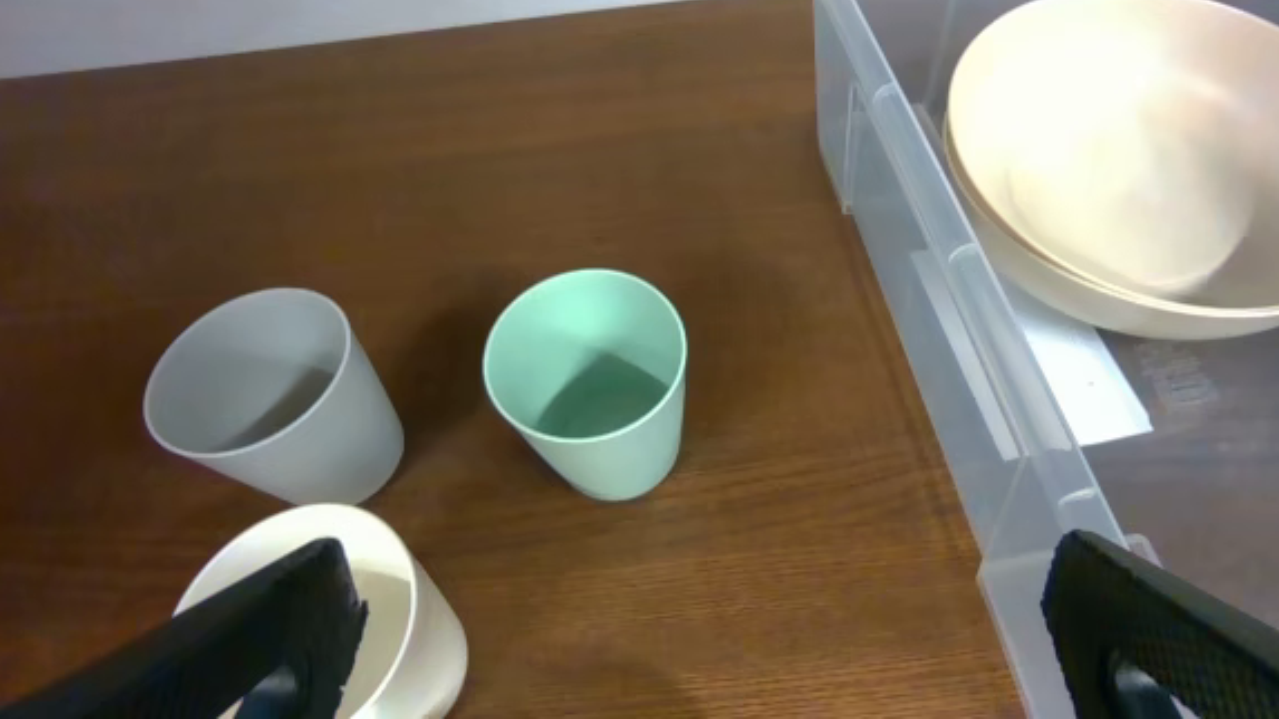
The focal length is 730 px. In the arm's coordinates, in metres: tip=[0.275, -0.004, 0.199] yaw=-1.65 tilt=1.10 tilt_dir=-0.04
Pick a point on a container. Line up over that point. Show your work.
Container: at (1260, 494)
Where the gripper would land: below the image
Error right in the image ≈ 0.222 m
Error up in the image ≈ 0.094 m
Image right, in the arm's axes = (cos(yaw), sin(yaw)) = (cos(-1.65), sin(-1.65)) = (-0.079, -0.997)
Image up, in the arm's axes = (-sin(yaw), cos(yaw)) = (0.997, -0.079)
Move = error right * image right + error up * image up = 0.222 * (-0.079, -0.997) + 0.094 * (0.997, -0.079) = (0.076, -0.229) m
New position = tip + move = (0.275, -0.004) + (0.076, -0.229) = (0.351, -0.233) m
Distance to move = sqrt(0.076^2 + (-0.229)^2) = 0.241 m
Lined up before moving (within 0.02 m)? 0.241 >= 0.02, so no
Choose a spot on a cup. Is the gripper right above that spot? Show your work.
Cup: at (268, 407)
Where the gripper would land: below the image
Error right in the image ≈ -0.213 m
Error up in the image ≈ 0.132 m
Image right, in the arm's axes = (cos(yaw), sin(yaw)) = (cos(-1.65), sin(-1.65)) = (-0.079, -0.997)
Image up, in the arm's axes = (-sin(yaw), cos(yaw)) = (0.997, -0.079)
Move = error right * image right + error up * image up = -0.213 * (-0.079, -0.997) + 0.132 * (0.997, -0.079) = (0.148, 0.202) m
New position = tip + move = (0.275, -0.004) + (0.148, 0.202) = (0.423, 0.198) m
Distance to move = sqrt(0.148^2 + 0.202^2) = 0.250 m
Lined up (within 0.02 m)? 0.250 >= 0.02, so no
